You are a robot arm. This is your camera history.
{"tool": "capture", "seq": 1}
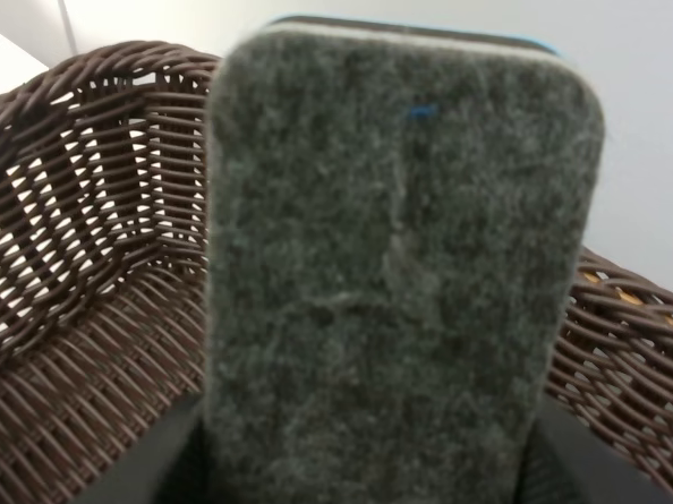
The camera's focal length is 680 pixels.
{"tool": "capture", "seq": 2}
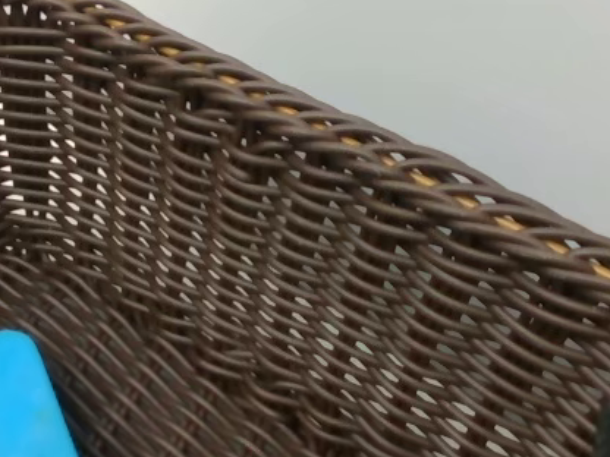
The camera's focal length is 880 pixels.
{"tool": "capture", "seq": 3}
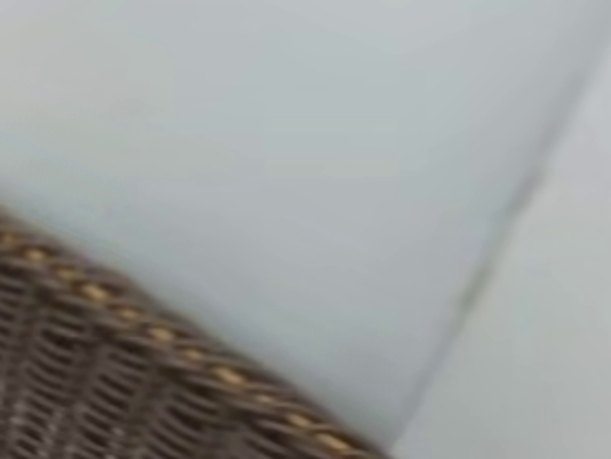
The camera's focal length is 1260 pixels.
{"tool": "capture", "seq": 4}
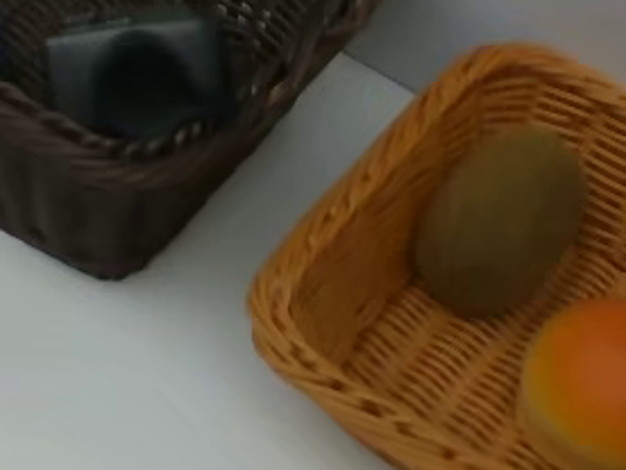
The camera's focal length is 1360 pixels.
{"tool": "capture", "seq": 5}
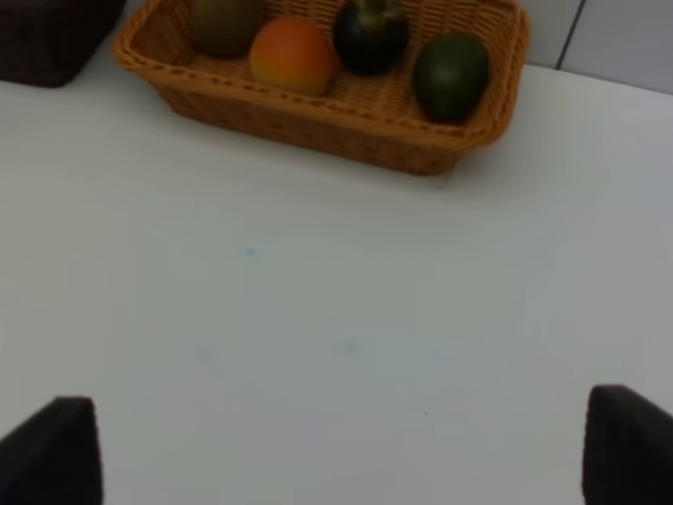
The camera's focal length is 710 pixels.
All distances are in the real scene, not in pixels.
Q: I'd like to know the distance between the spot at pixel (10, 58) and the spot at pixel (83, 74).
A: 73 millimeters or so.
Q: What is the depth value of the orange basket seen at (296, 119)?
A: Close to 516 millimeters.
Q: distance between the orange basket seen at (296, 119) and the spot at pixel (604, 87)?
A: Around 302 millimeters, point to point.
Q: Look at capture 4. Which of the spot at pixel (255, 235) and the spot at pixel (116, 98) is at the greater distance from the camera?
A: The spot at pixel (255, 235) sits farther back.
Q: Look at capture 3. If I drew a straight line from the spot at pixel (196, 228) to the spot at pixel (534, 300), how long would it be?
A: Approximately 124 millimeters.
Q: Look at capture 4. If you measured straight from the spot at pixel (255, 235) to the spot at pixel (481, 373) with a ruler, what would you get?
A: The distance is about 114 millimeters.
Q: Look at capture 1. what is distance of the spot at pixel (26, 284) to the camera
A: 241 millimeters or so.
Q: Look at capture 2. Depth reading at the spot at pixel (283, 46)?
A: Approximately 347 millimeters.
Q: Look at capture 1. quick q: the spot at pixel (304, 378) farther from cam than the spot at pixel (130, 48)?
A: No.
